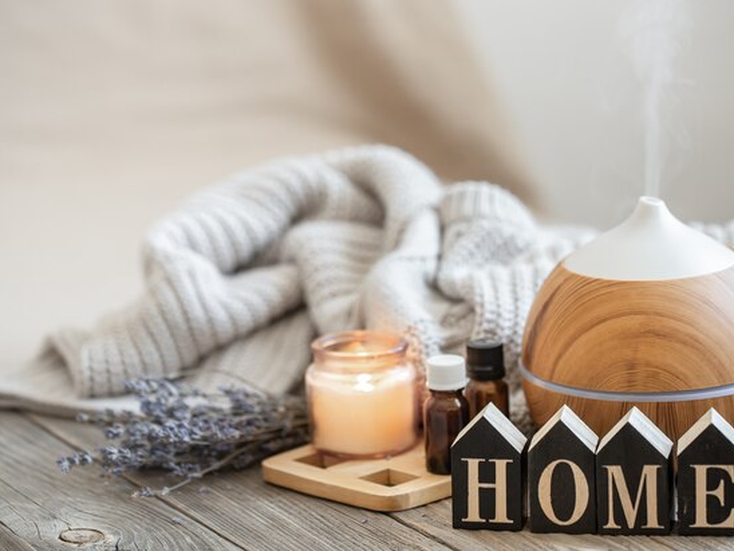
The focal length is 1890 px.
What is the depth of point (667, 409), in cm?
106.6
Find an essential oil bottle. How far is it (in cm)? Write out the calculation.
Pixel: (444, 409)
Edge pixels: (437, 472), (449, 355)
Span in pixels = √((449 - 437)² + (472 - 355)²) = 118 px
True span ≈ 7.0 cm
Depth = focal length · true span / span in pixels = 1890 · 7.0 / 118 = 112.1 cm
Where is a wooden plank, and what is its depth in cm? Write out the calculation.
Pixel: (359, 479)
Edge pixels: (261, 468), (449, 487)
Span in pixels = √((449 - 261)² + (487 - 468)²) = 189 px
True span ≈ 11.4 cm
Depth = focal length · true span / span in pixels = 1890 · 11.4 / 189 = 114.0 cm
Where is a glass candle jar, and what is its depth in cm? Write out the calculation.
Pixel: (362, 394)
Edge pixels: (351, 331), (371, 456)
Span in pixels = √((371 - 351)² + (456 - 331)²) = 127 px
True span ≈ 7.8 cm
Depth = focal length · true span / span in pixels = 1890 · 7.8 / 127 = 116.1 cm
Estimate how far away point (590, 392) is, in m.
1.081
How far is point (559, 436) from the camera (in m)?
1.040
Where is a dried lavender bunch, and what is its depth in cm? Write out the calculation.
Pixel: (192, 431)
Edge pixels: (58, 460), (307, 420)
Span in pixels = √((307 - 58)² + (460 - 420)²) = 252 px
True span ≈ 15.9 cm
Depth = focal length · true span / span in pixels = 1890 · 15.9 / 252 = 119.2 cm
